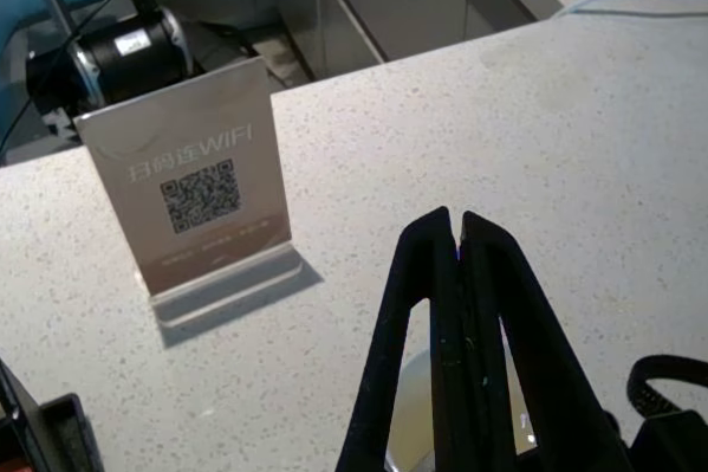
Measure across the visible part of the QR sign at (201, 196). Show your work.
Real size ≈ 4.3 cm
Opposite edges: (167, 209), (236, 184)
Size in pixels = √((236 − 167)² + (209 − 184)²) = 73 px
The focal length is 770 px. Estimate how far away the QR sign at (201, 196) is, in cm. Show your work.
Distance from the camera = focal length × real size ÷ size in pixels = 770 × 4.3 ÷ 73 = 45.4 cm
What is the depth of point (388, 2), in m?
1.194
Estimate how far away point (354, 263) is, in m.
0.533
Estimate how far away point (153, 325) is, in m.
0.495
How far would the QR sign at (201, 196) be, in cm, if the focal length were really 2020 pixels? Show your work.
Distance from the camera = focal length × real size ÷ size in pixels = 2020 × 4.3 ÷ 73 = 119.0 cm
